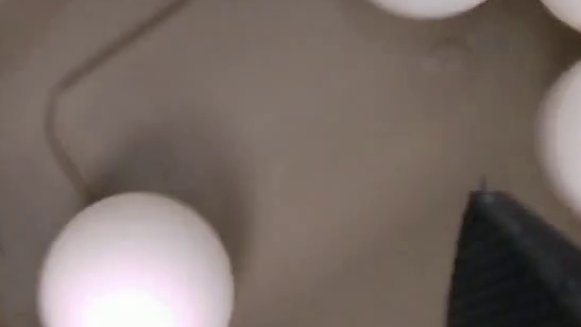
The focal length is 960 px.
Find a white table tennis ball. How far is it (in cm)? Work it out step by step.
Location: (137, 278)
Opposite edges: (39, 292), (233, 292)
Span in pixels = 233 - 39 = 194 px
Actual span ≈ 3.7 cm
Distance = focal length * actual span / span in pixels = 960 * 3.7 / 194 = 18.3 cm
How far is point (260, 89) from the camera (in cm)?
21.0
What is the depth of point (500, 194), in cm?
11.4
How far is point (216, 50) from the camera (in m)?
0.21
